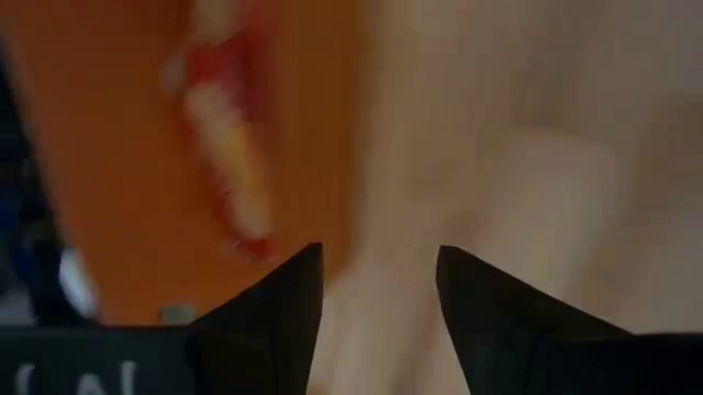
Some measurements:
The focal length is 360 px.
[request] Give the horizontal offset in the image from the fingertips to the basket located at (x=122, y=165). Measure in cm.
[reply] Roughly 17.4 cm left.
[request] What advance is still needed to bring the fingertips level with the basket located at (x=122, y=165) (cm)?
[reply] That'd be 14.6 cm.
